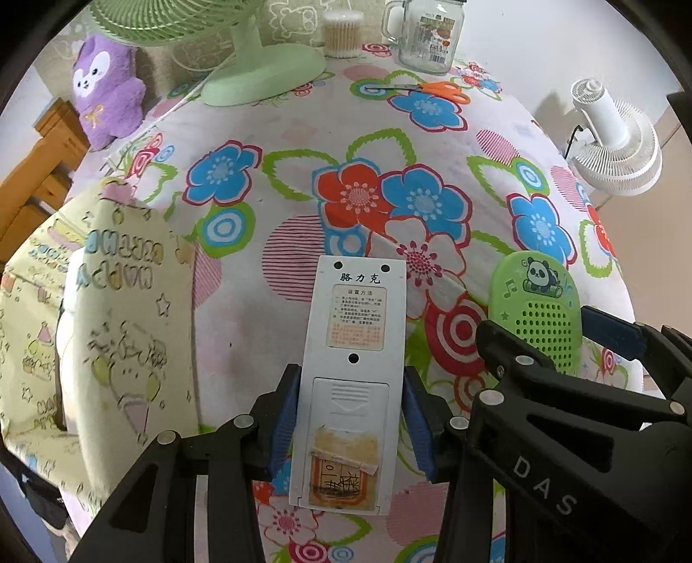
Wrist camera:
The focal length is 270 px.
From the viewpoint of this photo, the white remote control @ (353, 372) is 10.9 centimeters away.
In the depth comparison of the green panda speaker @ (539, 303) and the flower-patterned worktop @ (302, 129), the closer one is the green panda speaker.
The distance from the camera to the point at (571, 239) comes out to 18.3 centimeters.
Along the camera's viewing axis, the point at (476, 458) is 5.9 centimeters out.
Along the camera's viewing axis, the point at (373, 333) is 11.5 centimeters out.
